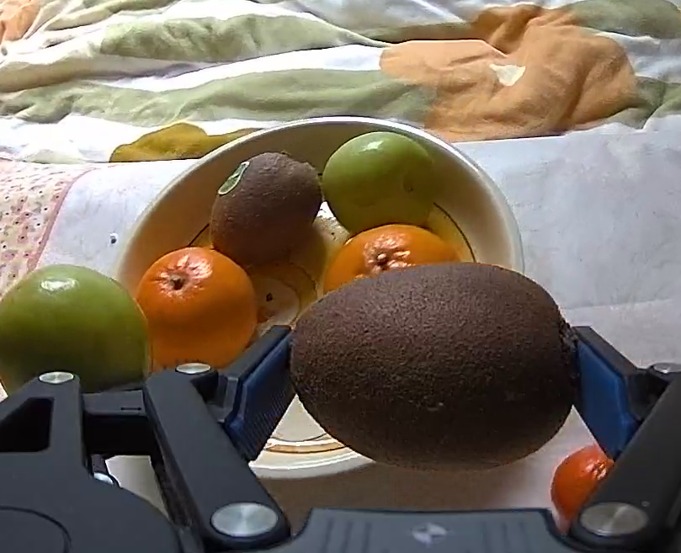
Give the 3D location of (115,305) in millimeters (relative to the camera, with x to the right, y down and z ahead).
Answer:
(-68, 10, 182)

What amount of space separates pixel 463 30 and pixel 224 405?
0.696m

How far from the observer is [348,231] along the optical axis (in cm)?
30.5

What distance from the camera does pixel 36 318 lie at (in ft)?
0.547

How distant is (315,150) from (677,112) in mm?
432

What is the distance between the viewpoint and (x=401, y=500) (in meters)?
0.247

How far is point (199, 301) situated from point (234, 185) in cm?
6.8

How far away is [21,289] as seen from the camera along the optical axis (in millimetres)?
174

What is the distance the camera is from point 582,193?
31.7 cm

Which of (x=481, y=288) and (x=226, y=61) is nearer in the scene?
(x=481, y=288)

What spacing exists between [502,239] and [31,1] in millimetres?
1022

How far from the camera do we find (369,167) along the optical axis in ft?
0.937

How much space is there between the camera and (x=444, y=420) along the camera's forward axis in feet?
0.368

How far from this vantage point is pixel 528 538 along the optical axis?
57mm

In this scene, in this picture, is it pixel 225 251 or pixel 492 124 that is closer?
pixel 225 251

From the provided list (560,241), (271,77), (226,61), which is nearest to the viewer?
(560,241)

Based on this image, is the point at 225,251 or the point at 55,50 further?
the point at 55,50

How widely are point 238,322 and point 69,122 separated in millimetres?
640

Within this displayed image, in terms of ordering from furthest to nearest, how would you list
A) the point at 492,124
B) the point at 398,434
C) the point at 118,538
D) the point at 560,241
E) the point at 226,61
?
1. the point at 226,61
2. the point at 492,124
3. the point at 560,241
4. the point at 398,434
5. the point at 118,538

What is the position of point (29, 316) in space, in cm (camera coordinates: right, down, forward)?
(-9.1, 1.4, 16.7)

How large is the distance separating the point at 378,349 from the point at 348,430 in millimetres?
18

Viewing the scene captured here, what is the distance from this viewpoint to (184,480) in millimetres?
70

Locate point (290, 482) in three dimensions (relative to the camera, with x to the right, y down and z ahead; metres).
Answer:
(-0.023, 0.088, 0.259)
